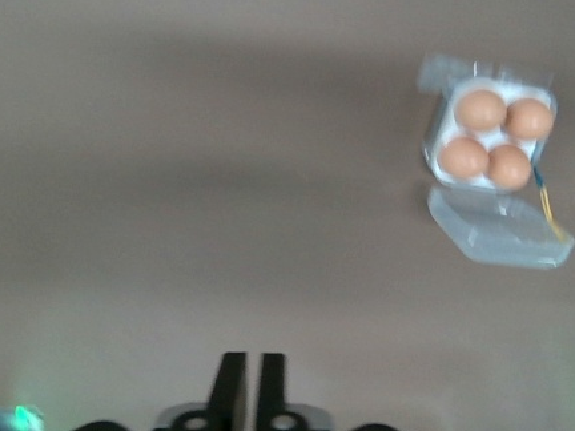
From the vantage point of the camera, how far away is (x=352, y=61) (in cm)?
45.5

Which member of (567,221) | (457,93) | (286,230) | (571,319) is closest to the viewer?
(457,93)

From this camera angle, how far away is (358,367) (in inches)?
25.54

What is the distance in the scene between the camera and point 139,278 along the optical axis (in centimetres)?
53.9

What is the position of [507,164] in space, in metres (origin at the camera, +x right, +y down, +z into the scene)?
(0.198, -0.046, 0.460)

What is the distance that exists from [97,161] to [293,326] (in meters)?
0.284

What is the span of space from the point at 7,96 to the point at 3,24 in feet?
0.197

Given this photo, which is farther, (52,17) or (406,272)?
(406,272)

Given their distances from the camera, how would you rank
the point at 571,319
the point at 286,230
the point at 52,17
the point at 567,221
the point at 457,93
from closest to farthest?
1. the point at 52,17
2. the point at 457,93
3. the point at 286,230
4. the point at 567,221
5. the point at 571,319

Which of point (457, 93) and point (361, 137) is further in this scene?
point (361, 137)

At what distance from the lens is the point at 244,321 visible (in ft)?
1.925

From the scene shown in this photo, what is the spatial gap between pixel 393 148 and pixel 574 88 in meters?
0.185

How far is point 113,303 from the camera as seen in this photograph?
0.552m

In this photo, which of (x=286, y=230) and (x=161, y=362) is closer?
(x=286, y=230)

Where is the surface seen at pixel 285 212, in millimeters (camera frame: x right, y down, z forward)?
(-2, -4, 523)

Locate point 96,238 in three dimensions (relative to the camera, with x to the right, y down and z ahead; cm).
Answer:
(-18.9, 2.3, 51.0)

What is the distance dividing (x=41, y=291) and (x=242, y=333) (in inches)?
8.61

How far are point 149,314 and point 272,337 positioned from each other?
5.56 inches

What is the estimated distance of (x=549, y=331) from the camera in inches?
26.07

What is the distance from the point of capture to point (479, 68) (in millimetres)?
471

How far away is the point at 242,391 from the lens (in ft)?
0.495

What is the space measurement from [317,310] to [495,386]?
29.7cm

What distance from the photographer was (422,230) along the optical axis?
21.95 inches
